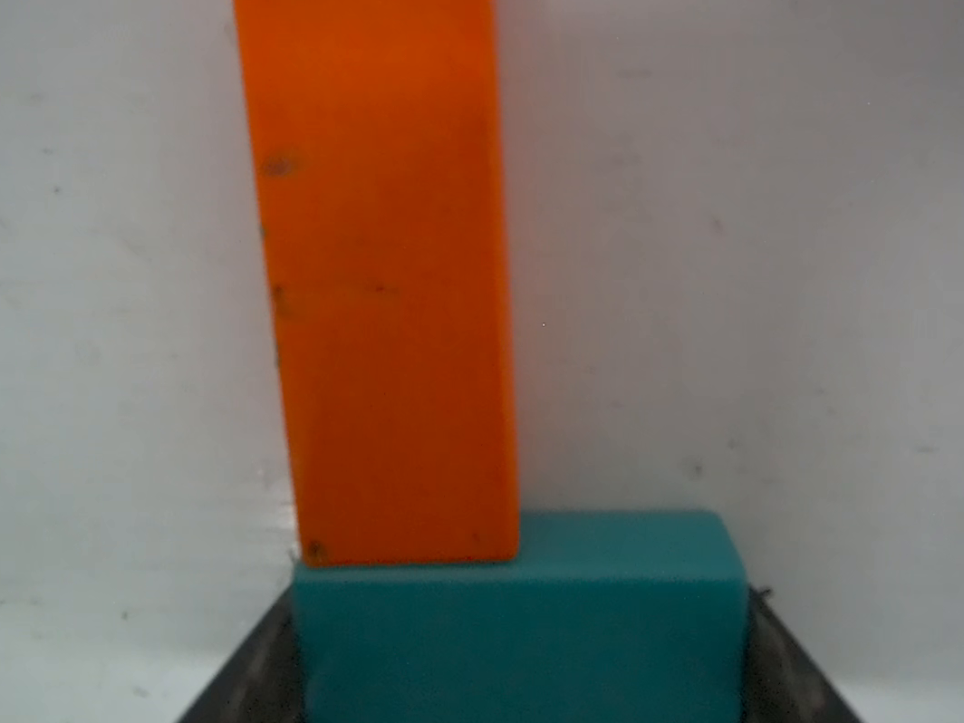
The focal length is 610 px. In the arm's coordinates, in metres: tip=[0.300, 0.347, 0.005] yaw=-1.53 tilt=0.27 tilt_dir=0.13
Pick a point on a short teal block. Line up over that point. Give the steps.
Short teal block: at (519, 660)
Where the gripper would land: (508, 619)
Gap right in the picture ≈ 0.001 m
Gap up in the picture ≈ 0.008 m, ignoring height (the point only appears below the landing spot because of the viewpoint)
Picture right, in the arm's axes = (cos(yaw), sin(yaw)) = (cos(-1.53), sin(-1.53)) = (0.041, -0.999)
Picture up, in the arm's axes = (-sin(yaw), cos(yaw)) = (0.999, 0.041)
Move = gap right · picture right + gap up · picture up = 0.001 · (0.041, -0.999) + 0.008 · (0.999, 0.041) = (0.008, -0.001) m
Target = tip + move = (0.300, 0.347) + (0.008, -0.001) = (0.308, 0.346) m
Length of the move = √(0.008² + (-0.001)²) = 0.008 m
Already lined up (within 0.02 m)? 0.008 < 0.02, so yes
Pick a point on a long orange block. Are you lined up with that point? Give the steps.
Long orange block: at (374, 152)
Where the gripper would land: (508, 619)
Gap right in the picture ≈ -0.015 m
Gap up in the picture ≈ 0.068 m
Picture right, in the arm's axes = (cos(yaw), sin(yaw)) = (cos(-1.53), sin(-1.53)) = (0.041, -0.999)
Picture up, in the arm's axes = (-sin(yaw), cos(yaw)) = (0.999, 0.041)
Move = gap right · picture right + gap up · picture up = -0.015 · (0.041, -0.999) + 0.068 · (0.999, 0.041) = (0.067, 0.018) m
Target = tip + move = (0.300, 0.347) + (0.067, 0.018) = (0.367, 0.365) m
Length of the move = √(0.067² + 0.018²) = 0.069 m
Lined up (within 0.02 m)? 0.069 ≥ 0.02, so no
